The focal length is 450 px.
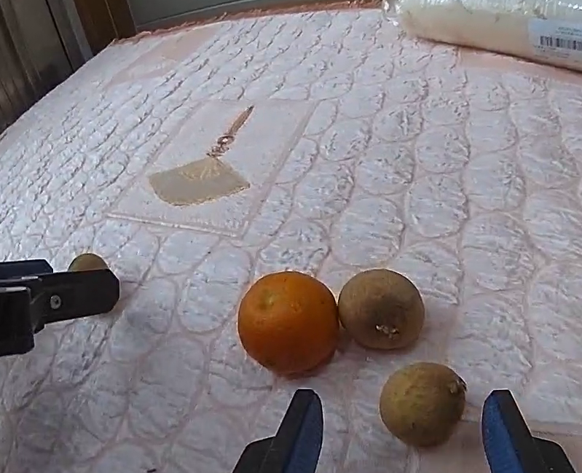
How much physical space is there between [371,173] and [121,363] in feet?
0.486

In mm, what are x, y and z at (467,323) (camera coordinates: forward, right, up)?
(146, 61, -30)

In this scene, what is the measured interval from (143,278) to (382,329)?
0.125m

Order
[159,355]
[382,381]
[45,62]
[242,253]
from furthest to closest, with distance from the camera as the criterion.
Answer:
[45,62] → [242,253] → [159,355] → [382,381]

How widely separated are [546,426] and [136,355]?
0.156 metres

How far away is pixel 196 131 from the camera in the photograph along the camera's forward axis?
0.310 m

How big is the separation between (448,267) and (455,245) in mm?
13

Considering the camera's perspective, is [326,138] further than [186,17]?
No

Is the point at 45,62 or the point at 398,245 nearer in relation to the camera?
the point at 398,245

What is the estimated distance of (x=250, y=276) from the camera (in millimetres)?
191

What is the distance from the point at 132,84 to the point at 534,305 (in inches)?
17.07

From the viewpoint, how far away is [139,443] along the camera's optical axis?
0.476 feet

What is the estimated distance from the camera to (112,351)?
0.181 metres

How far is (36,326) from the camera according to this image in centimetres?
14.7

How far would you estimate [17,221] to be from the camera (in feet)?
0.979

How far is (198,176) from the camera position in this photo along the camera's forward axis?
26.3 centimetres

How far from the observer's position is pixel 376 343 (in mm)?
140

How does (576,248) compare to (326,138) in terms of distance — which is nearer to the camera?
(576,248)

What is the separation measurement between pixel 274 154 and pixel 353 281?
0.134 metres

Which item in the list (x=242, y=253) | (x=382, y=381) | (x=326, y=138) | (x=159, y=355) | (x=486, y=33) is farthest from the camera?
(x=486, y=33)

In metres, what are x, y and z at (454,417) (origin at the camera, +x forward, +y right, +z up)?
(0.110, 0.044, -0.050)

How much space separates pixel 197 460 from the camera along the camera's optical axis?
0.135 metres

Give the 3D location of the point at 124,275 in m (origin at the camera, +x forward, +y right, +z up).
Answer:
(0.215, -0.085, -0.017)
